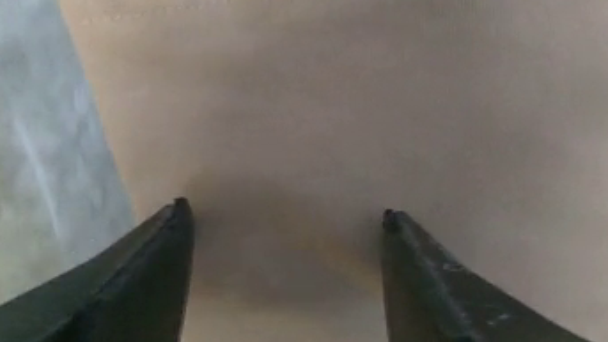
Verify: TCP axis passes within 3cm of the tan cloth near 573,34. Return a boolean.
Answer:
False
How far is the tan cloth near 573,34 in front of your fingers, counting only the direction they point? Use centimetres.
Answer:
Looks like 2.8cm.
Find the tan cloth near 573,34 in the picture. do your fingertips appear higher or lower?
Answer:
In the picture, the fingertips appear lower than the tan cloth near 573,34.
